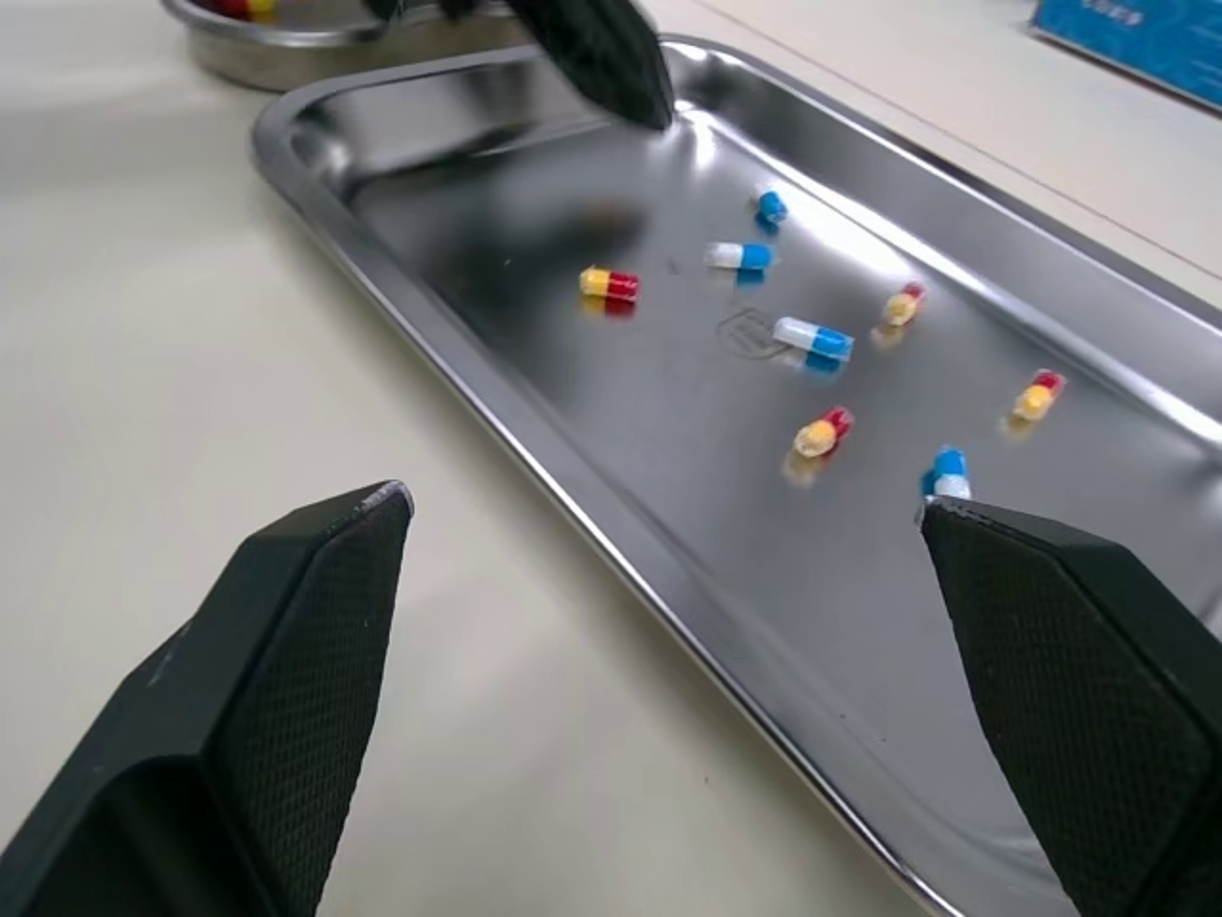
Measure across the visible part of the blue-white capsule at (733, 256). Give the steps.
Actual size ~ 2.3 cm
Endpoints: (705, 256), (774, 256)
Size in the image = 774 - 705 = 69 px
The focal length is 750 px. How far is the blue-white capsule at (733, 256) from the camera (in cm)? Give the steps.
Distance from the camera = focal length * actual size / size in the image = 750 * 2.3 / 69 = 25.0 cm
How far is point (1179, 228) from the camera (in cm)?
31.4
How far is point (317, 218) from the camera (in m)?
0.196
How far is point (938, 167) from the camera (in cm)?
26.6
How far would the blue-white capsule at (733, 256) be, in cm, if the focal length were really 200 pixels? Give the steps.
Distance from the camera = focal length * actual size / size in the image = 200 * 2.3 / 69 = 6.7 cm
